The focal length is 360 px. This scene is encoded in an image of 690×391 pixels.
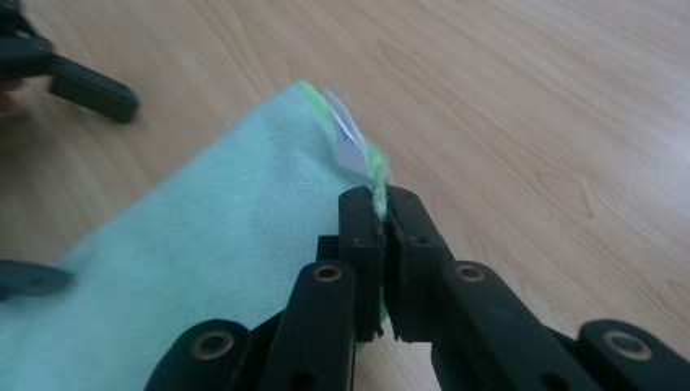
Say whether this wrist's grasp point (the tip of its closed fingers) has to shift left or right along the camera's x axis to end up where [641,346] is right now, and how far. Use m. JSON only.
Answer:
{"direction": "right", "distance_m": 0.037}

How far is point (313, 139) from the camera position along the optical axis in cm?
19.1

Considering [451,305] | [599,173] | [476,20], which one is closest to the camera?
[451,305]

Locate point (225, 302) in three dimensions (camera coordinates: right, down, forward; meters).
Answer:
(-0.053, 0.048, 0.157)

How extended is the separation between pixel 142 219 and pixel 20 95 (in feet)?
0.438

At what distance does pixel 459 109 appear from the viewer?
0.201 m

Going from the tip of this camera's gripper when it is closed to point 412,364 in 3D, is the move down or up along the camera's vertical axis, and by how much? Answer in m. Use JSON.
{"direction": "down", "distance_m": 0.062}

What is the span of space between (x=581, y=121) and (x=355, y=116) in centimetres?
12.5

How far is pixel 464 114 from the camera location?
19.9 cm

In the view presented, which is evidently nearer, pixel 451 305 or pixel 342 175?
pixel 451 305

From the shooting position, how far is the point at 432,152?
189mm

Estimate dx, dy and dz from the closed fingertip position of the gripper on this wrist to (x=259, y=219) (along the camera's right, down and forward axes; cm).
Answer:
(-5.1, 0.5, 6.2)

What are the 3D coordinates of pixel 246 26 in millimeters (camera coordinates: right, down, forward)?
(-67, -115, 241)

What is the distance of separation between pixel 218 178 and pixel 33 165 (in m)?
0.108

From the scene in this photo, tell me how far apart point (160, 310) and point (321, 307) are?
0.124m

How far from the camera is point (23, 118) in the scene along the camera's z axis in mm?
212

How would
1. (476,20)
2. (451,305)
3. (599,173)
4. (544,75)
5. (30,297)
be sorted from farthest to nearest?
(476,20) > (544,75) > (599,173) > (30,297) > (451,305)

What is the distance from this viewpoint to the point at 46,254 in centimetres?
17.1

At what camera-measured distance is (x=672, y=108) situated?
0.642ft

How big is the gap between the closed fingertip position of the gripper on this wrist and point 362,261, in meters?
0.036

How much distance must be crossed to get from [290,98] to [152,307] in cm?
12.8

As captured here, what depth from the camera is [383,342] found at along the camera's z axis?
147 millimetres

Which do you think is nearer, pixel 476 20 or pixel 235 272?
pixel 235 272

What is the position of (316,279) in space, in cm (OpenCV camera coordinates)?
(-0.5, 1.6, 6.9)

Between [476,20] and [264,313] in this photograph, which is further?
[476,20]

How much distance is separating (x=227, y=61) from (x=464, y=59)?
15.0cm

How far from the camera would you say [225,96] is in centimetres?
21.2
